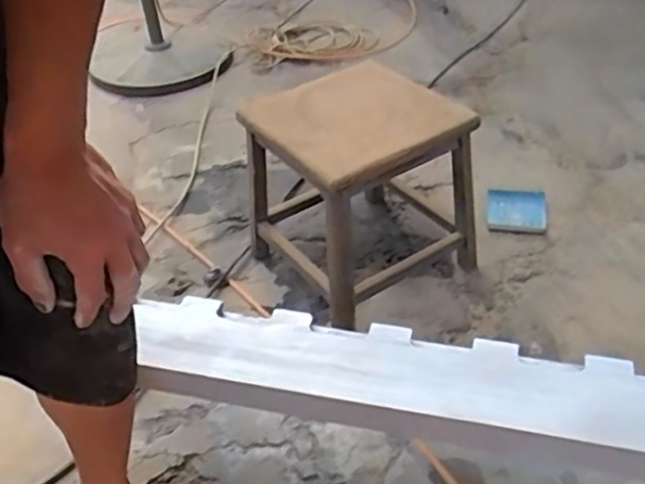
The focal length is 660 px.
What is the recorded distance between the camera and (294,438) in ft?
2.98

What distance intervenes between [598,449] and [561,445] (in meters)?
0.03

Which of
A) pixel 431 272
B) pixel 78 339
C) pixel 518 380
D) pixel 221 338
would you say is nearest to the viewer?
pixel 78 339

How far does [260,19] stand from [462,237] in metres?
1.27

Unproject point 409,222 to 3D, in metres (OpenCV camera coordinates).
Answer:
(0.167, -0.036, 1.258)

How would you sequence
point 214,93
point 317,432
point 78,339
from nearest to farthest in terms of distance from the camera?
point 78,339, point 317,432, point 214,93

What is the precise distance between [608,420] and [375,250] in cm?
62.0

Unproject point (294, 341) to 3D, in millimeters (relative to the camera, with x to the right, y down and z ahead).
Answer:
(-33, 120, 786)

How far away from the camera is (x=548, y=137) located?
142.5 centimetres

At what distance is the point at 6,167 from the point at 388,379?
0.44 metres

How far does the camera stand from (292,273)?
117.2 cm

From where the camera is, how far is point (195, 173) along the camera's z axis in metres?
1.44

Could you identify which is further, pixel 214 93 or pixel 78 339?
pixel 214 93

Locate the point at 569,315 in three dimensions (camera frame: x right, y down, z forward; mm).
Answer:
(397, 119, 1050)

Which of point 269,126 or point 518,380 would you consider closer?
point 518,380

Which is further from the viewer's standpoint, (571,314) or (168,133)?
(168,133)

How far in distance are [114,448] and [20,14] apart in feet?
1.49

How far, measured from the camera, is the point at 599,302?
1065 millimetres

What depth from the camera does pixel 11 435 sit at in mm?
936

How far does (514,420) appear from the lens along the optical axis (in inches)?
26.32

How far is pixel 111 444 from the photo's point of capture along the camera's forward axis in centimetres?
68.8

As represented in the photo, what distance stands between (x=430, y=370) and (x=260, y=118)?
1.612ft

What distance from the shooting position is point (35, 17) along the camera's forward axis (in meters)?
0.42
